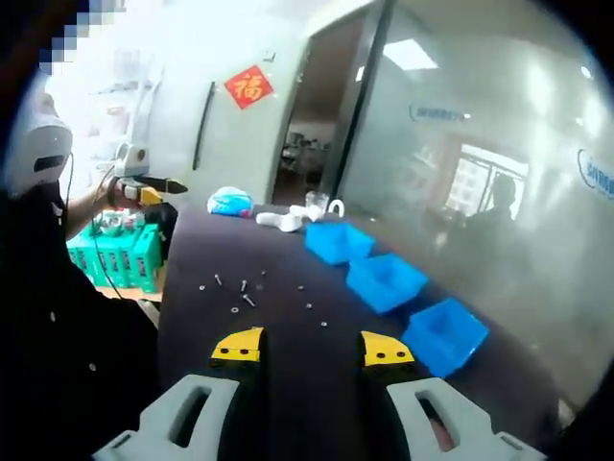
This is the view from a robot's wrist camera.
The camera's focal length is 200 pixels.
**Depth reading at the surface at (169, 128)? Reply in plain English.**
The distance from the camera to the surface at (169, 128) is 1183 mm.

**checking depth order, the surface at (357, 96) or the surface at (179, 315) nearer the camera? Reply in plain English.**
Between the surface at (357, 96) and the surface at (179, 315), the lens is nearest to the surface at (179, 315).

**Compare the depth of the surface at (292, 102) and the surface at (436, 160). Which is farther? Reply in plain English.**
Of the surface at (292, 102) and the surface at (436, 160), the more remote from the camera is the surface at (292, 102).

